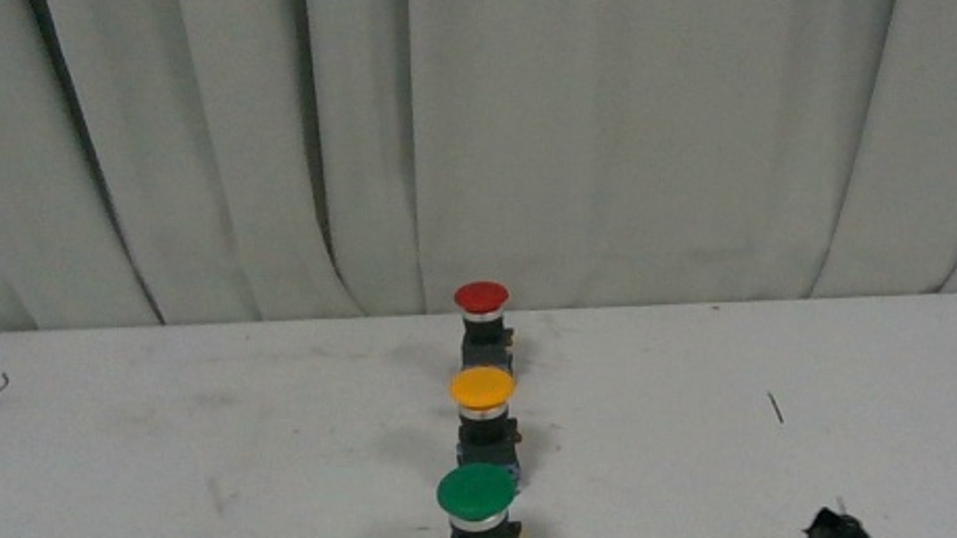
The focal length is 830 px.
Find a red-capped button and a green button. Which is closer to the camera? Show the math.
Red-capped button: pixel (478, 299), depth ≈ 57.3 cm
Green button: pixel (478, 493), depth ≈ 40.2 cm
Compare the depths: 40.2 < 57.3
Closer: green button
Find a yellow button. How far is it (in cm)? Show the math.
Location: (482, 388)
Edges: (451, 387), (513, 387)
Apparent size = 513 − 451 = 62 px
Actual size ≈ 3.6 cm
Depth = focal length × actual size ÷ apparent size = 830 × 3.6 ÷ 62 = 48.2 cm
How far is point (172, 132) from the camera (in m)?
0.604
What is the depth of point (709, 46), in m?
0.583
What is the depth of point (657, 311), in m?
0.711
